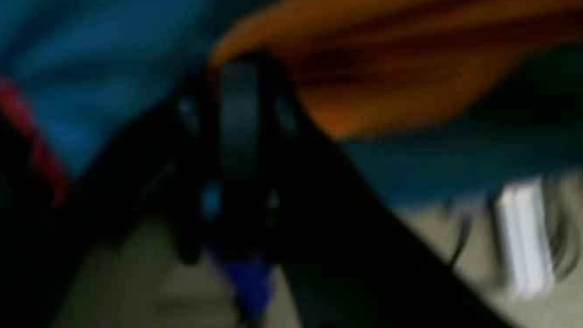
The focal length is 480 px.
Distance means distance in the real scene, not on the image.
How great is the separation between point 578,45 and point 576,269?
96.9 centimetres

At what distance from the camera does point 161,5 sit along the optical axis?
178 millimetres

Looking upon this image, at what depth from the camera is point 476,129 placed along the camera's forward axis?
7.10 inches

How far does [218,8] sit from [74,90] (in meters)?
0.07

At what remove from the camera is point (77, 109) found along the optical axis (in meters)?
0.20

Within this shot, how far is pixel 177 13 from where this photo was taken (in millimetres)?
178

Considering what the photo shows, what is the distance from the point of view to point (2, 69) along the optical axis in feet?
0.64

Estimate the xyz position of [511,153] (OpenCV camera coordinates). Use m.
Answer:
(0.077, -0.004, 0.181)

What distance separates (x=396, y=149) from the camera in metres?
0.19

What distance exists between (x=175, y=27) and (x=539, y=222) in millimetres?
949

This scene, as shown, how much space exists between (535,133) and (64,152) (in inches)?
7.34

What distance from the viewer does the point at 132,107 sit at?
0.19 metres

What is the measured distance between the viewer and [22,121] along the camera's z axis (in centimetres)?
19.5

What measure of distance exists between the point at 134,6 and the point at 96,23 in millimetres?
18

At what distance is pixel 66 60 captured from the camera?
18.9 centimetres

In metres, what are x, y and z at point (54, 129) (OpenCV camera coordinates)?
(-0.104, -0.015, 0.199)

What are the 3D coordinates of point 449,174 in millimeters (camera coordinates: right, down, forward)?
(58, 3, 187)
